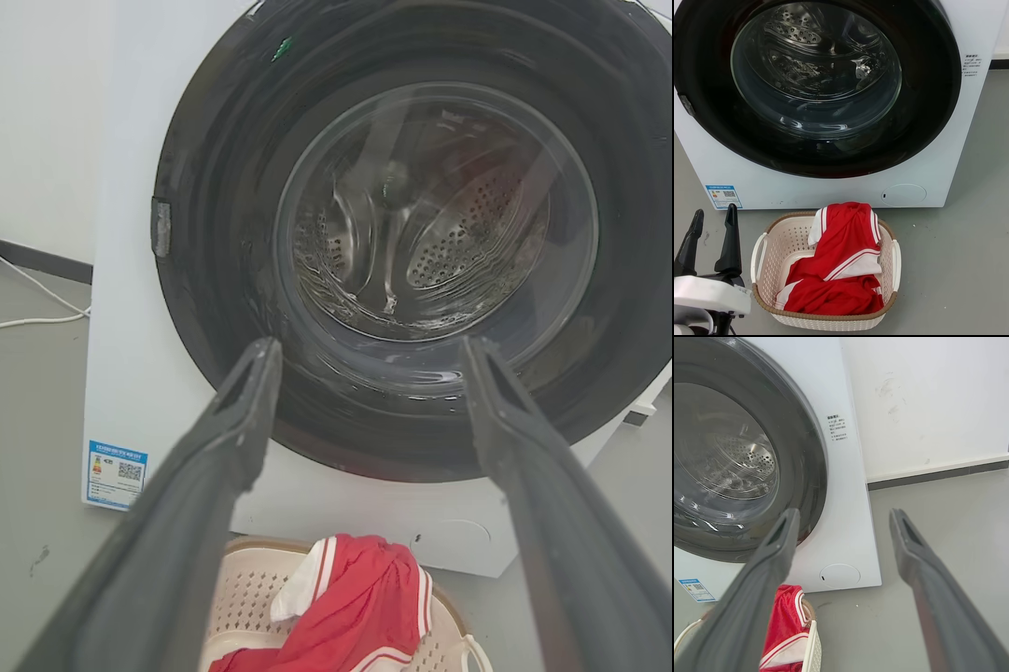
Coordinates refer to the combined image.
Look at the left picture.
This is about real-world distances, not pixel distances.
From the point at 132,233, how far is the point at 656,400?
1655 mm

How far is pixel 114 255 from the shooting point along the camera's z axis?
44.5 centimetres

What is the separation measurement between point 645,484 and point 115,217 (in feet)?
4.03

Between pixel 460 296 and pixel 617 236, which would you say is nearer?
pixel 617 236

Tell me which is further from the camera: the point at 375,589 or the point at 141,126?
the point at 375,589

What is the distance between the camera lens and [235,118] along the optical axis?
357 mm

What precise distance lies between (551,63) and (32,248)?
113.3 centimetres

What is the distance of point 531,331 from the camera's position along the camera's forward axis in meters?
0.48

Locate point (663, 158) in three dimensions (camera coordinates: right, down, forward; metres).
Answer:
(0.258, -0.141, 0.332)

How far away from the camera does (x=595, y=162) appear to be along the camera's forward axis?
0.36 meters

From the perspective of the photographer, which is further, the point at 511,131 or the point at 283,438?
the point at 283,438

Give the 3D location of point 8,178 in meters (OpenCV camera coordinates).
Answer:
(-0.688, -0.333, 0.996)

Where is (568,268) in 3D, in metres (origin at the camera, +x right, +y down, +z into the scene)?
(0.232, -0.068, 0.439)

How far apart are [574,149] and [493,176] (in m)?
0.08

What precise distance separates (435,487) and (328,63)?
487 millimetres

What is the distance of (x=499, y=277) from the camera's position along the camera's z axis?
0.49 metres

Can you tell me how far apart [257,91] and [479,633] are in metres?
0.72

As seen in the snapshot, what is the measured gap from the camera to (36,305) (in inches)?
39.54

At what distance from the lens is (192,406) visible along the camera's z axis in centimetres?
53.0

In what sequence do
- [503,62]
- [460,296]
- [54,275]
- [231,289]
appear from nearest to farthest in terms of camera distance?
[503,62] → [231,289] → [460,296] → [54,275]

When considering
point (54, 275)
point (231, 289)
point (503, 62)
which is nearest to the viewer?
point (503, 62)

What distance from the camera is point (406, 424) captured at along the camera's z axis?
1.585 ft

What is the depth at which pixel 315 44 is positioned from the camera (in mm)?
326
